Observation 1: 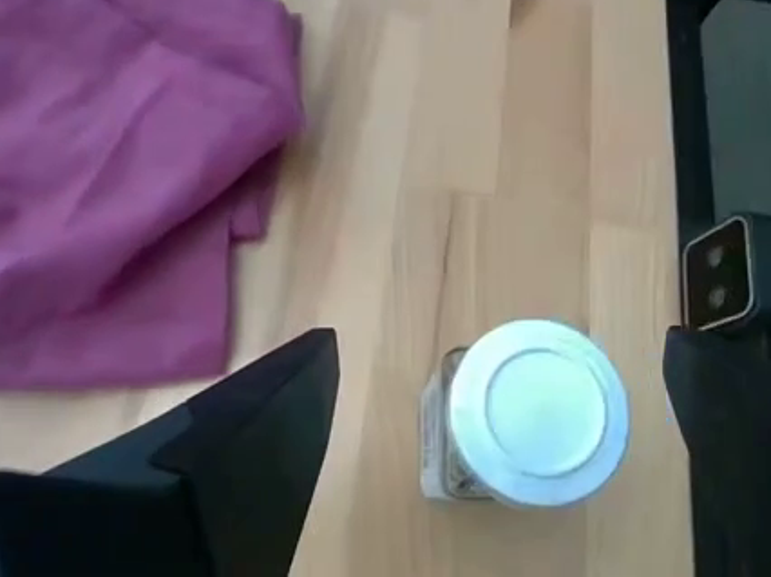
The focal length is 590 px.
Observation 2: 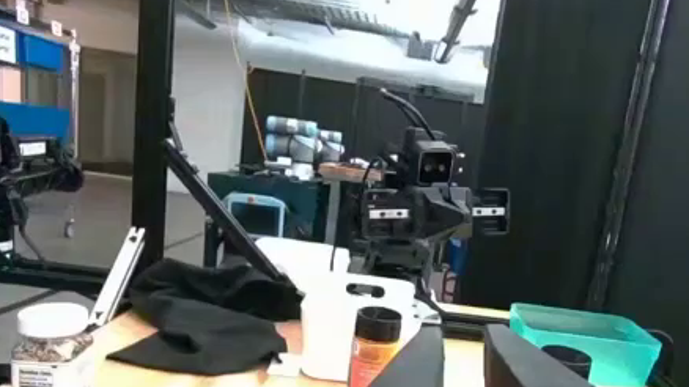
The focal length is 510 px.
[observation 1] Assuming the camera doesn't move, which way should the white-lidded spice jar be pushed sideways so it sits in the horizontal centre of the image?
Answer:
left
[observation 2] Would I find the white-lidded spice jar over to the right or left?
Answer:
left
